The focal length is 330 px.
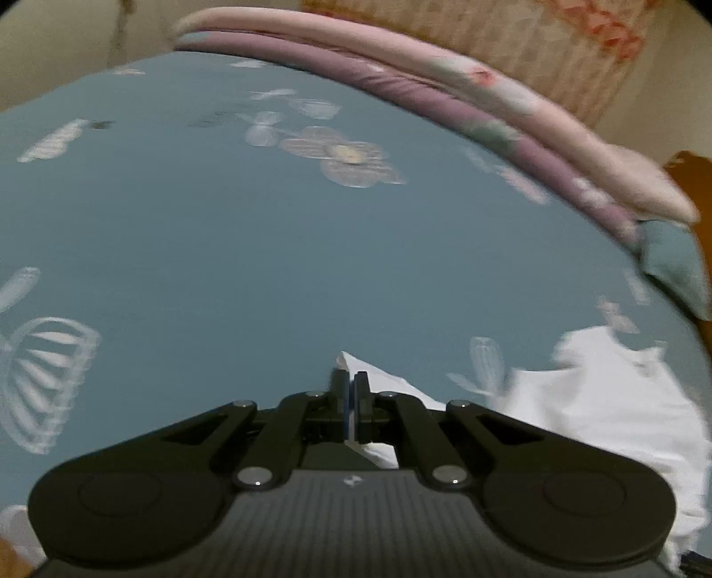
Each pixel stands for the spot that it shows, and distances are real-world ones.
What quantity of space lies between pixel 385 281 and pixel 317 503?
0.895 ft

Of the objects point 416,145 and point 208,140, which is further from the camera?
point 416,145

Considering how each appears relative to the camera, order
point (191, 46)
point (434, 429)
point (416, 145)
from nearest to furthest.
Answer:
1. point (434, 429)
2. point (416, 145)
3. point (191, 46)

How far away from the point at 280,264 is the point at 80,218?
0.712 ft

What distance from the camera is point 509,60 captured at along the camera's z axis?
167.2cm

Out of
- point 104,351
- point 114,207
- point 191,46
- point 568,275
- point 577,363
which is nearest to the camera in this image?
point 104,351

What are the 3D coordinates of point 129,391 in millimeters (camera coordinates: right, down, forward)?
(-145, 59, 174)

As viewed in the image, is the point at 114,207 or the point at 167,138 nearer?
the point at 114,207

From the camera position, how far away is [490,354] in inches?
11.82

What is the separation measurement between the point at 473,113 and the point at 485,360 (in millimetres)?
737

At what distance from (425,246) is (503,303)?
0.11 metres

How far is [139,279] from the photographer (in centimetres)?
22.7

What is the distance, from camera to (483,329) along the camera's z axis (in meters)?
0.32

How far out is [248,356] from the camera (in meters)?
0.22

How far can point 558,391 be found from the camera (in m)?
0.30

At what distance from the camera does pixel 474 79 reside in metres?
0.69

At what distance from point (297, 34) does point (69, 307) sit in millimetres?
947

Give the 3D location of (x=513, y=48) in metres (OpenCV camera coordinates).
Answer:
(1.088, -1.723, 1.594)

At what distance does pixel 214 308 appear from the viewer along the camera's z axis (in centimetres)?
23.7

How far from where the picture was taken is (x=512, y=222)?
519 millimetres

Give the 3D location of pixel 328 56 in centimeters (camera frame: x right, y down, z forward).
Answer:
(-7.0, -67.1, 73.6)

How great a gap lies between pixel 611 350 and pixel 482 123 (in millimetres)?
652

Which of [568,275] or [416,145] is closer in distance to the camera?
[568,275]
